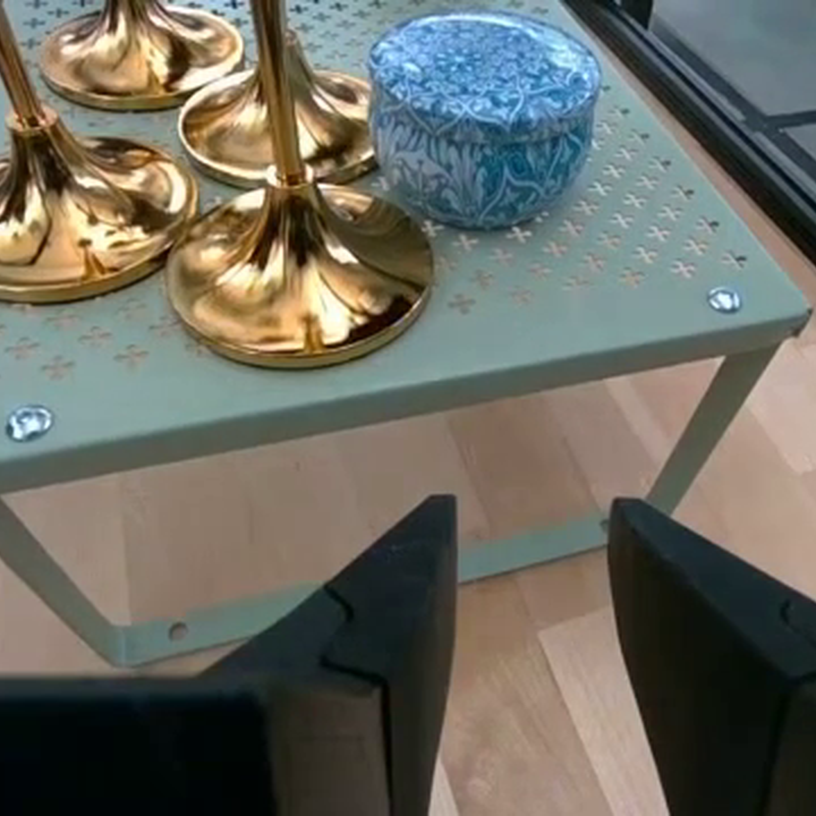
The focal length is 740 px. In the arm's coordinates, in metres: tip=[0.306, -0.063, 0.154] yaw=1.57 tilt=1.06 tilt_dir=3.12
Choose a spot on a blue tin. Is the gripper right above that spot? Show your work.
Blue tin: at (481, 119)
Going straight down, the gripper lands at: (479, 796)
Offset right in the image ≈ -0.009 m
Offset up in the image ≈ 0.111 m
Image right, in the arm's axes = (cos(yaw), sin(yaw)) = (cos(1.57), sin(1.57)) = (0.001, 1.000)
Image up, in the arm's axes = (-sin(yaw), cos(yaw)) = (-1.000, 0.001)
Move = offset right × image right + offset up × image up = -0.009 × (0.001, 1.000) + 0.111 × (-1.000, 0.001) = (-0.111, -0.009) m
New position = tip + move = (0.306, -0.063) + (-0.111, -0.009) = (0.195, -0.072) m
Distance to move = √((-0.111)² + (-0.009)²) = 0.111 m
Lined up (within 0.02 m)? 0.111 ≥ 0.02, so no
